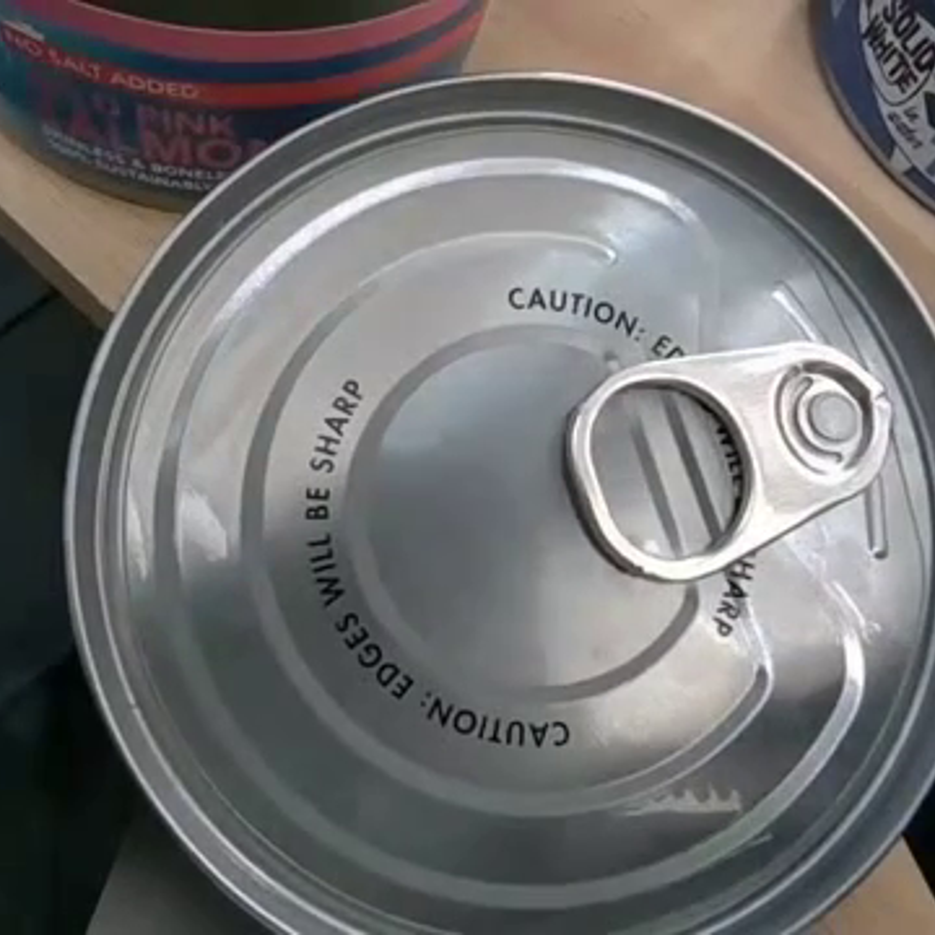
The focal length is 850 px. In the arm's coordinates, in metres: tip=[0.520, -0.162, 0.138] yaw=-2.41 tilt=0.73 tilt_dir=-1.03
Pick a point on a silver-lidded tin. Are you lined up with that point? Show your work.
Silver-lidded tin: at (505, 507)
Spot straight below the gripper: (523, 611)
Error right in the image ~ -0.009 m
Error up in the image ~ 0.004 m
Image right, in the arm's axes = (cos(yaw), sin(yaw)) = (cos(-2.41), sin(-2.41)) = (-0.744, -0.668)
Image up, in the arm's axes = (-sin(yaw), cos(yaw)) = (0.668, -0.744)
Move = error right * image right + error up * image up = -0.009 * (-0.744, -0.668) + 0.004 * (0.668, -0.744) = (0.009, 0.003) m
New position = tip + move = (0.520, -0.162) + (0.009, 0.003) = (0.529, -0.159) m
Distance to move = sqrt(0.009**2 + 0.003**2) = 0.009 m
Lined up (within 0.02 m)? 0.009 < 0.02, so yes
